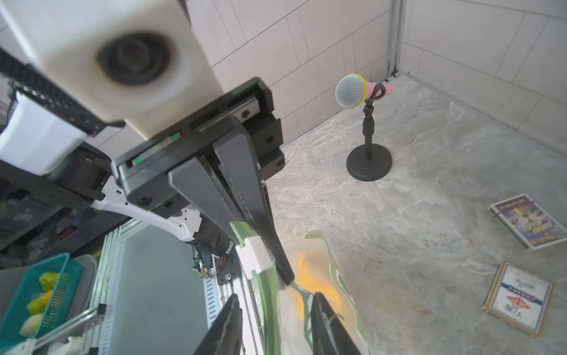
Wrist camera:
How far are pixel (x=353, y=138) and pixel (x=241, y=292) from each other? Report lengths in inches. About 21.0 inches
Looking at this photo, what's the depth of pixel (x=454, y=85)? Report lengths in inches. About 22.0 inches
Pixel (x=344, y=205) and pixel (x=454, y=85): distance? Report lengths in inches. About 17.7 inches
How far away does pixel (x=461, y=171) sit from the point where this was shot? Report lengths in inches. About 18.2 inches
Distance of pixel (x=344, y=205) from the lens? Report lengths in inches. About 20.9 inches
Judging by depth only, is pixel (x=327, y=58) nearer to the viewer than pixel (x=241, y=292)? No
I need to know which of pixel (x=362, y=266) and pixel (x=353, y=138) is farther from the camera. Pixel (x=353, y=138)
